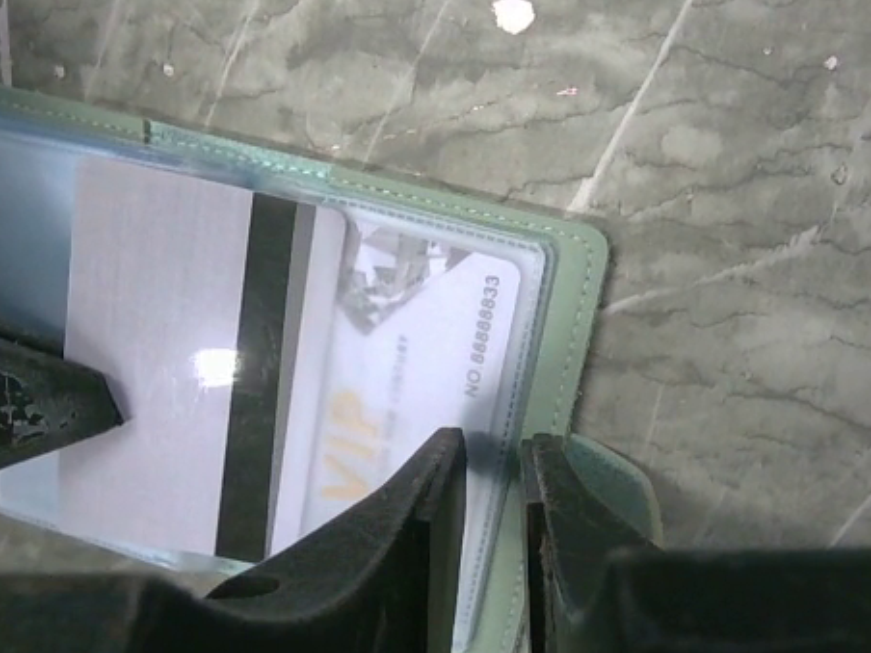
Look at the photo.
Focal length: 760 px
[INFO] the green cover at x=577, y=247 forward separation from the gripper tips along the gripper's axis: 2.5 cm
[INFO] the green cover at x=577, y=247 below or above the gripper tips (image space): above
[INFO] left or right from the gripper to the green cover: right
